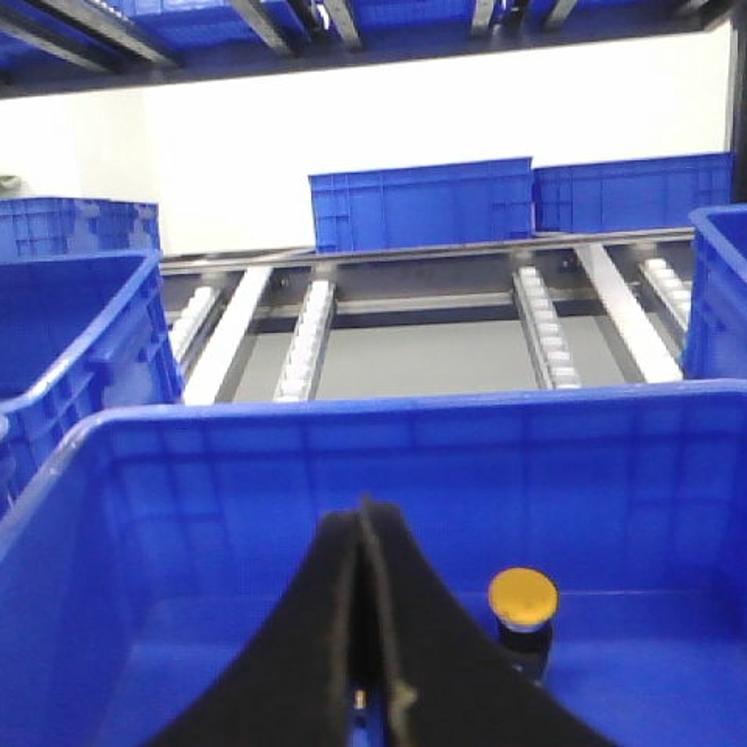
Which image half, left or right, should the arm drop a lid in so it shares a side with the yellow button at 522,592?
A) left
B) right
B
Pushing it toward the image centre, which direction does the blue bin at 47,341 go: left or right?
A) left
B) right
B
